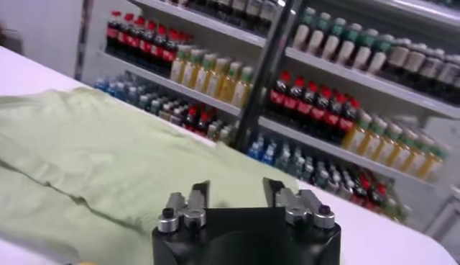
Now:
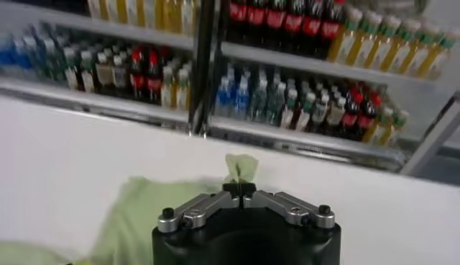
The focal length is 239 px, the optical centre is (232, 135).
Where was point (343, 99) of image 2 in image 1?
[352, 182]
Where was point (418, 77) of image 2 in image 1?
[418, 177]
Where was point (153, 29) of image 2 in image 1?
[211, 96]
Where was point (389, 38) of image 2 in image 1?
[392, 140]
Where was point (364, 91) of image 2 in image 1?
[372, 181]
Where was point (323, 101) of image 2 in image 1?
[334, 180]
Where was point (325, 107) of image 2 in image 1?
[335, 185]
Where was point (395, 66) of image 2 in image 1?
[398, 164]
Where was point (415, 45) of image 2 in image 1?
[414, 150]
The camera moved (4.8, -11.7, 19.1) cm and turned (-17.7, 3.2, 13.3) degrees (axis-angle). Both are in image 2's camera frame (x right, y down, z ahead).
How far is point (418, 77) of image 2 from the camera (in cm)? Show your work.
In image 1: (418, 177)
Lens distortion: small
With the camera's turn undone = (418, 177) rotated by (17.7, -3.2, -13.3) degrees = (397, 61)
Shift in x = 397 − 418 = -21 px
Pixels from centre = 397 − 232 = 165 px
Depth = (focal length × move right − pixels from centre × move ahead) ÷ shift = (239 × 4.8 − 165 × 19.1) ÷ (-21) = (1147.2 − 3151.5) ÷ (-21) = -2004.3 ÷ (-21) = 95.4 cm
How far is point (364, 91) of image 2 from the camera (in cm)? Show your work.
In image 1: (372, 181)
Lens distortion: small
With the camera's turn undone = (372, 181) rotated by (17.7, -3.2, -13.3) degrees = (354, 76)
Shift in y = 76 − 91 = -15 px
Pixels from centre = 76 − 135 = -59 px
Depth = (focal length × move down − pixels from centre × move ahead) ÷ shift = (239 × (-11.7) − (-59) × 19.1) ÷ (-15) = (-2796.3 − (-1126.9)) ÷ (-15) = -1669.4 ÷ (-15) = 111.3 cm
